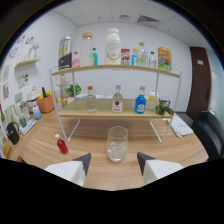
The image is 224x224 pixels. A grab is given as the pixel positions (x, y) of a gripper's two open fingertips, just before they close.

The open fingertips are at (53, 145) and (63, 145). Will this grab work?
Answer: No

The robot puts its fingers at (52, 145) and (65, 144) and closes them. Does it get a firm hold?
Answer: No

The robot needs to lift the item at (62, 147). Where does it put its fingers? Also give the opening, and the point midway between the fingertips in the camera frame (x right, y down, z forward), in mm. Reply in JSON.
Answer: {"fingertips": [[54, 144], [65, 139]], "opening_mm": 52, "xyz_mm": [-209, 118, 292]}

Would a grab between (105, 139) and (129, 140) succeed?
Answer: Yes

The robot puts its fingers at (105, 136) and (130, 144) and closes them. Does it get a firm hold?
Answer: Yes

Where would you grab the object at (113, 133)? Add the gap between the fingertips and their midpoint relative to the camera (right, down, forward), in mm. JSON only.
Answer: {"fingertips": [[104, 138], [130, 139]], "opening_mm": 83, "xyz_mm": [17, 86, 270]}

